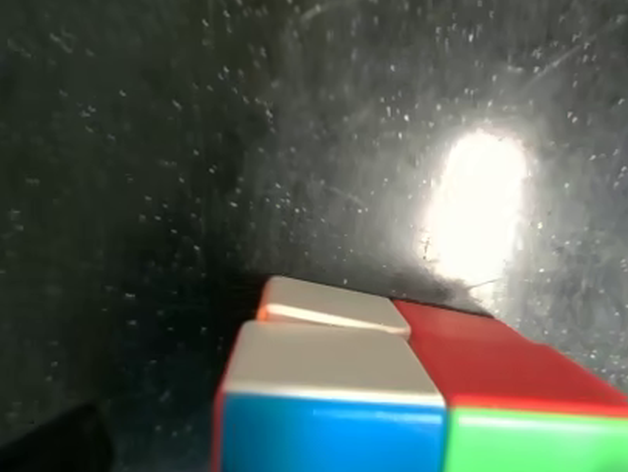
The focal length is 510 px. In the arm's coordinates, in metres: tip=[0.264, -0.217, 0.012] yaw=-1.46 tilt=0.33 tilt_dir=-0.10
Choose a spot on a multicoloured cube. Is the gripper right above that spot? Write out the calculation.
Multicoloured cube: at (413, 424)
Where the gripper would land: (327, 394)
Error right in the image ≈ 0.005 m
Error up in the image ≈ 0.020 m (measured in the arm's xy plane; from this camera angle, the point appears below the landing spot)
Image right, in the arm's axes = (cos(yaw), sin(yaw)) = (cos(-1.46), sin(-1.46)) = (0.111, -0.994)
Image up, in the arm's axes = (-sin(yaw), cos(yaw)) = (0.994, 0.111)
Move = error right * image right + error up * image up = 0.005 * (0.111, -0.994) + 0.020 * (0.994, 0.111) = (0.020, -0.003) m
New position = tip + move = (0.264, -0.217) + (0.020, -0.003) = (0.284, -0.220) m
Length of the move = sqrt(0.020^2 + (-0.003)^2) = 0.02022 m
Lined up (within 0.02 m)? 0.02022 >= 0.02, so no
